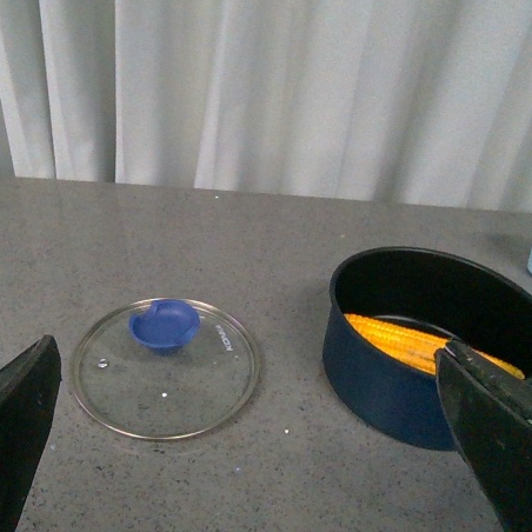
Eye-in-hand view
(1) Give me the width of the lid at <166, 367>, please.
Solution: 0.118 m
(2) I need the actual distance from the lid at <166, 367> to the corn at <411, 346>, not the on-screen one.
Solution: 0.213 m
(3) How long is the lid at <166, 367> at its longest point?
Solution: 0.167 m
